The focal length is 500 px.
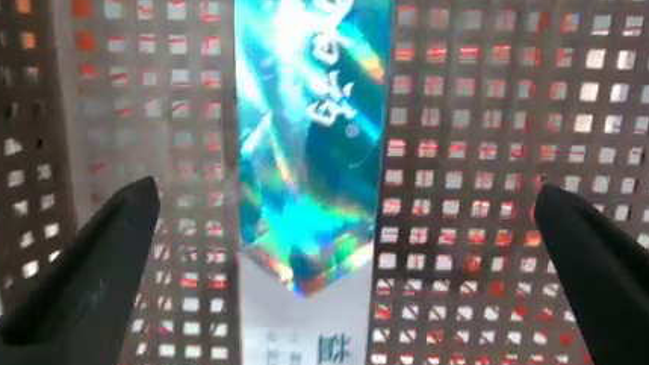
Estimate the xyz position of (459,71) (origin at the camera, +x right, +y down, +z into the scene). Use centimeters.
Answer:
(4.7, -3.9, 17.7)

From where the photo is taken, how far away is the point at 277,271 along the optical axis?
14.2 centimetres

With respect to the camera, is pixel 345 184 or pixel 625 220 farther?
pixel 625 220

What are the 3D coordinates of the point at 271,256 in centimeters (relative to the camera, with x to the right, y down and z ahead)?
(-1.5, 2.1, 14.1)

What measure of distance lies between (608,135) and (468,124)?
5.2 centimetres

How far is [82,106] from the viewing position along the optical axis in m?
0.181

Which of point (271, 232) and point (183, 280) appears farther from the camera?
point (183, 280)

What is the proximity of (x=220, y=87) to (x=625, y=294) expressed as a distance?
0.140 metres

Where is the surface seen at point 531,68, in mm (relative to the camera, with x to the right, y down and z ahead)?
(73, -40, 177)

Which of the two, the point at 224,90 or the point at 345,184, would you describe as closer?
the point at 345,184

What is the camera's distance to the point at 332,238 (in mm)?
140

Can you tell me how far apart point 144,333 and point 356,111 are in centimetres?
14.1

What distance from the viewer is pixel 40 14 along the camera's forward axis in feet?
0.555

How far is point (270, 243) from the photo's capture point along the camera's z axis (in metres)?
0.140

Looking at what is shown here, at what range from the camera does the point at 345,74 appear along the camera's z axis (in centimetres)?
13.0

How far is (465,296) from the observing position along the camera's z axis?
0.204 meters

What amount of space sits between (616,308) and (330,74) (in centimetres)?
8.3

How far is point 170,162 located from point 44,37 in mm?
60

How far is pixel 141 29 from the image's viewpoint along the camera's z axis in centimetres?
17.5

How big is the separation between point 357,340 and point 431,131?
0.263 ft

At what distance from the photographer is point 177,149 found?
18.6cm
